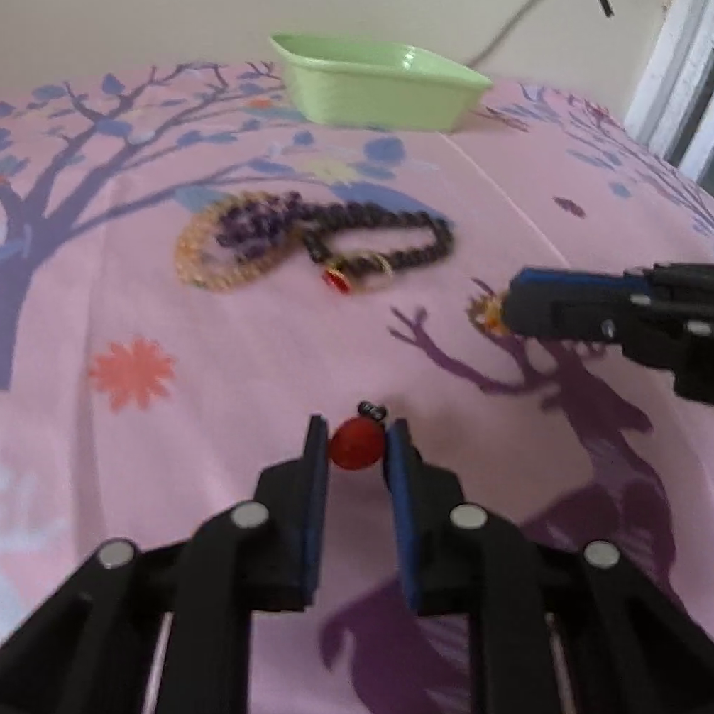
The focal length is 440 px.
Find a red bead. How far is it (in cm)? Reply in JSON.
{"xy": [358, 441], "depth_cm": 11.7}
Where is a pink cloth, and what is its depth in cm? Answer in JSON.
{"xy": [8, 383], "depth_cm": 12.0}
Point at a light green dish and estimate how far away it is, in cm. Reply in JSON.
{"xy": [343, 82], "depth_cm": 27.1}
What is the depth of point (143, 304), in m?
0.16
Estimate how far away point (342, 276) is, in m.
0.18
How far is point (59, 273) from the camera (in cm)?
15.9
